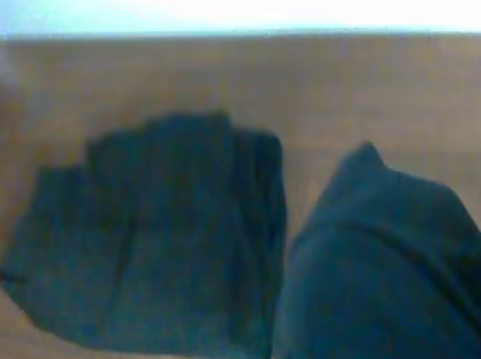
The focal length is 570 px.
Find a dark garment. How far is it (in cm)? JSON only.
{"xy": [138, 269], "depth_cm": 46.2}
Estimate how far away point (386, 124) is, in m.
0.589
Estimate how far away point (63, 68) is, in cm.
68.4
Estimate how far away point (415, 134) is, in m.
0.579
